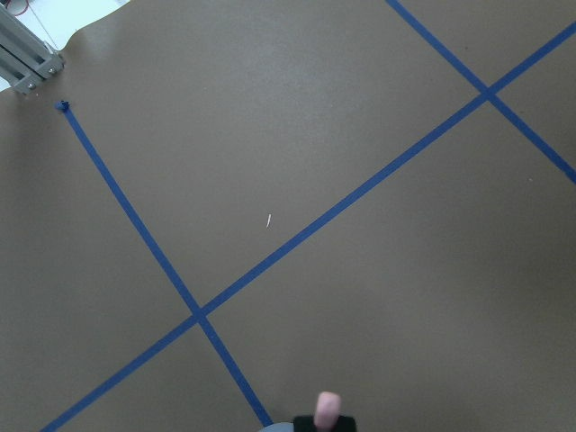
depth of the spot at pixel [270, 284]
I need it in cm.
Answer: 44.0
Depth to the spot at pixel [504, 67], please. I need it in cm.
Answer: 45.6
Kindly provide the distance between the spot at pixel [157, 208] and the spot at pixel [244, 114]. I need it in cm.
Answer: 14.9
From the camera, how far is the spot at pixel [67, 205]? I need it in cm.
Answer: 49.9
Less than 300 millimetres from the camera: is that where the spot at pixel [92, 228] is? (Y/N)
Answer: N
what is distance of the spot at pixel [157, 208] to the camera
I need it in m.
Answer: 0.481
